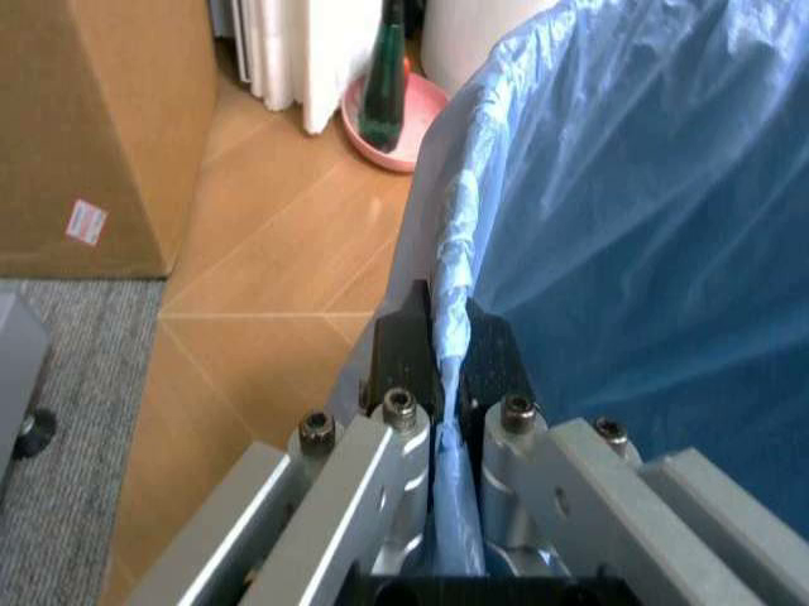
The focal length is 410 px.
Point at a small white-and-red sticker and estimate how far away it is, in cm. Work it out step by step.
Pixel: (85, 224)
Edges: (79, 240), (93, 204)
Span in pixels = √((93 − 79)² + (240 − 204)²) = 39 px
Actual span ≈ 4.5 cm
Depth = focal length × actual span ÷ span in pixels = 410 × 4.5 ÷ 39 = 47.3 cm
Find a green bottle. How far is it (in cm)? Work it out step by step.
Pixel: (383, 95)
Edges: (368, 74), (406, 77)
Span in pixels = √((406 − 368)² + (77 − 74)²) = 38 px
Actual span ≈ 6.0 cm
Depth = focal length × actual span ÷ span in pixels = 410 × 6.0 ÷ 38 = 64.7 cm
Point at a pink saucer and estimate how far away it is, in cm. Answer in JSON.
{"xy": [425, 100], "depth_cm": 78.7}
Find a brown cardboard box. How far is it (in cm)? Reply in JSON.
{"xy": [108, 81], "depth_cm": 37.4}
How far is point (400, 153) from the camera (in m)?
0.711
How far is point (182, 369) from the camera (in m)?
0.479
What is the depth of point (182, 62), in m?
0.534
